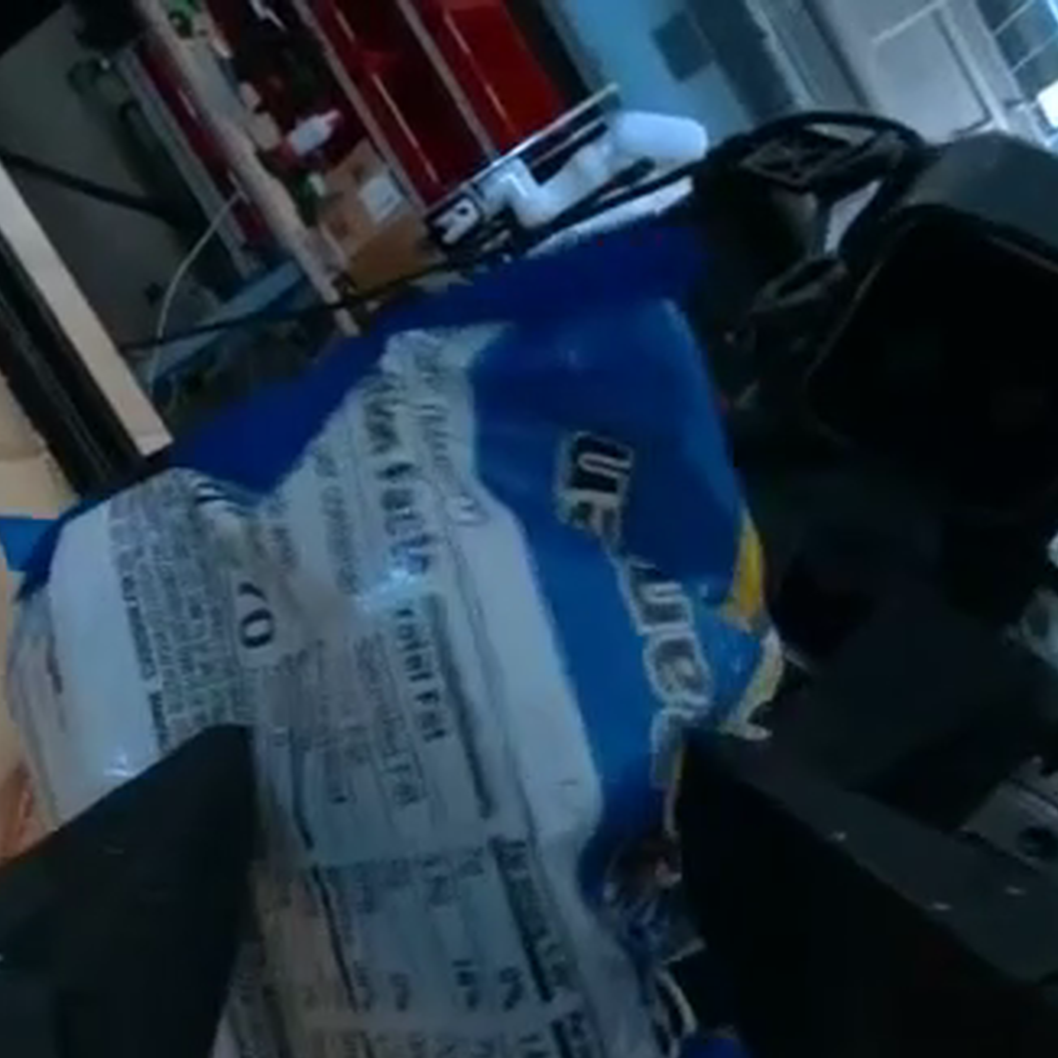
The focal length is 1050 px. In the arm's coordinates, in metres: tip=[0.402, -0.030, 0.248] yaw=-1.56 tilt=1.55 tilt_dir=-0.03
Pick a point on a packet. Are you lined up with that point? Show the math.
Packet: pixel (404, 686)
Where the gripper would land if it went straight down: left of the picture
Gap right in the picture: about -0.016 m (measured parallel to the ground, though from here the point appears right of the landing spot)
Gap up in the picture: about -0.007 m
Picture right, in the arm's axes = (cos(yaw), sin(yaw)) = (cos(-1.56), sin(-1.56)) = (0.011, -1.000)
Picture up, in the arm's axes = (-sin(yaw), cos(yaw)) = (1.000, 0.011)
Move = gap right * picture right + gap up * picture up = -0.016 * (0.011, -1.000) + (-0.007) * (1.000, 0.011) = (-0.007, 0.016) m
New position = tip + move = (0.402, -0.030) + (-0.007, 0.016) = (0.395, -0.014) m
Distance to move = sqrt((-0.007)^2 + 0.016^2) = 0.017 m
Lined up (within 0.02 m)? 0.017 < 0.02, so yes
